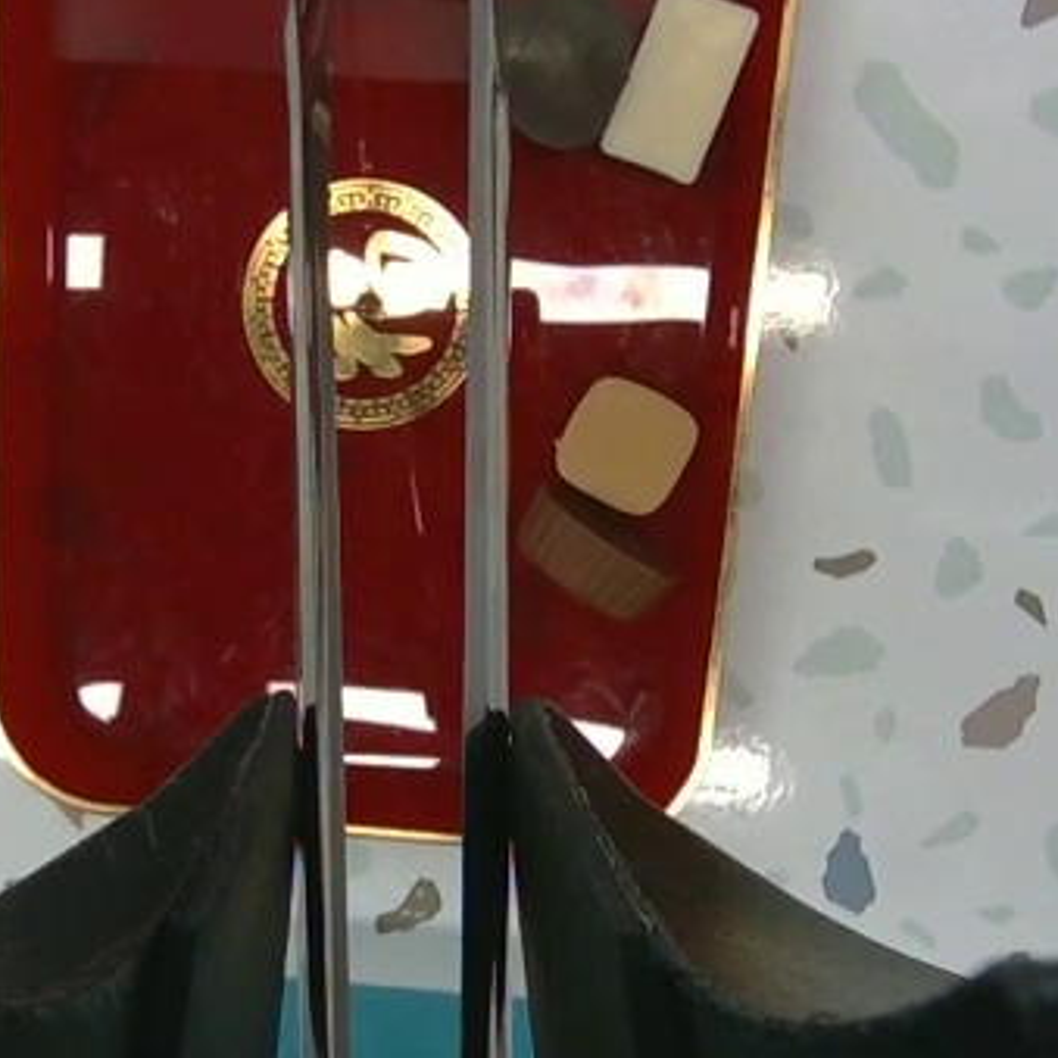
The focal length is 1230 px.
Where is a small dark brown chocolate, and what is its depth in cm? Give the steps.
Pixel: (566, 39)
Endpoints: (504, 68), (628, 68)
Size in pixels = 628 - 504 = 124 px
Physical size ≈ 2.6 cm
Depth = focal length × physical size / size in pixels = 1230 × 2.6 / 124 = 25.8 cm
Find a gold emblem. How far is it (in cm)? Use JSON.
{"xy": [401, 248], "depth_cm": 27.7}
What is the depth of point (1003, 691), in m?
0.291
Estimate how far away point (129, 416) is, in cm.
28.7
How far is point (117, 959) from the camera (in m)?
0.070
